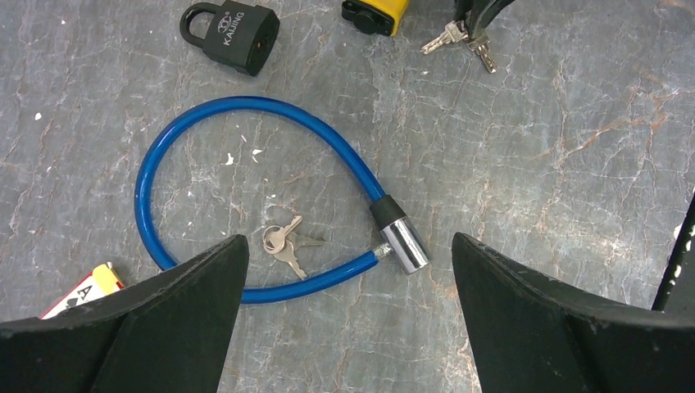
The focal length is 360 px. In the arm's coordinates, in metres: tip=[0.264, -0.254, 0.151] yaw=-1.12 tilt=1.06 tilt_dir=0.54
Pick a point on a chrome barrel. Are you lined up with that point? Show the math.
Chrome barrel: at (406, 245)
Where the gripper would land if it went straight down: (375, 248)
Offset right in the picture ~ 0.023 m
Offset up in the picture ~ 0.002 m
Picture right, in the arm's axes = (cos(yaw), sin(yaw)) = (cos(-1.12), sin(-1.12)) = (0.436, -0.900)
Picture up, in the arm's axes = (-sin(yaw), cos(yaw)) = (0.900, 0.436)
Move = offset right * picture right + offset up * picture up = 0.023 * (0.436, -0.900) + 0.002 * (0.900, 0.436) = (0.012, -0.020) m
Target = tip + move = (0.264, -0.254) + (0.012, -0.020) = (0.276, -0.274) m
Distance to move = sqrt(0.012**2 + (-0.020)**2) = 0.023 m
Lined up (within 0.02 m)? 0.023 >= 0.02, so no
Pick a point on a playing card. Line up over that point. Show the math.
Playing card: at (88, 289)
Where the gripper would land if it went straight down: (375, 248)
Offset right in the picture ~ -0.234 m
Offset up in the picture ~ -0.031 m
Picture right, in the arm's axes = (cos(yaw), sin(yaw)) = (cos(-1.12), sin(-1.12)) = (0.436, -0.900)
Picture up, in the arm's axes = (-sin(yaw), cos(yaw)) = (0.900, 0.436)
Move = offset right * picture right + offset up * picture up = -0.234 * (0.436, -0.900) + (-0.031) * (0.900, 0.436) = (-0.130, 0.197) m
Target = tip + move = (0.264, -0.254) + (-0.130, 0.197) = (0.134, -0.057) m
Distance to move = sqrt((-0.130)**2 + 0.197**2) = 0.236 m
Already lined up (within 0.02 m)? 0.236 >= 0.02, so no
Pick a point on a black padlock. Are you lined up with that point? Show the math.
Black padlock: at (233, 34)
Where the gripper would land if it went straight down: (375, 248)
Offset right in the picture ~ -0.114 m
Offset up in the picture ~ 0.178 m
Picture right, in the arm's axes = (cos(yaw), sin(yaw)) = (cos(-1.12), sin(-1.12)) = (0.436, -0.900)
Picture up, in the arm's axes = (-sin(yaw), cos(yaw)) = (0.900, 0.436)
Move = offset right * picture right + offset up * picture up = -0.114 * (0.436, -0.900) + 0.178 * (0.900, 0.436) = (0.110, 0.180) m
Target = tip + move = (0.264, -0.254) + (0.110, 0.180) = (0.374, -0.074) m
Distance to move = sqrt(0.110**2 + 0.180**2) = 0.211 m
Lined up (within 0.02 m)? 0.211 >= 0.02, so no
